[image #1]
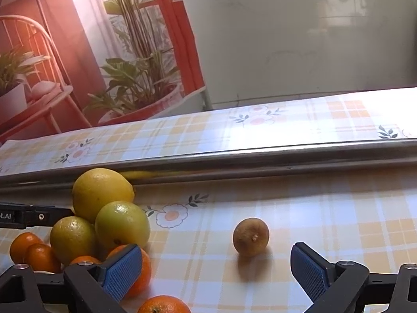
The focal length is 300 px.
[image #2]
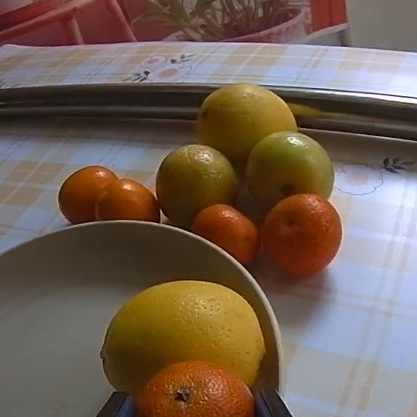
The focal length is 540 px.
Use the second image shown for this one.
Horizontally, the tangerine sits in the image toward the right.
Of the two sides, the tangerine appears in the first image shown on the left.
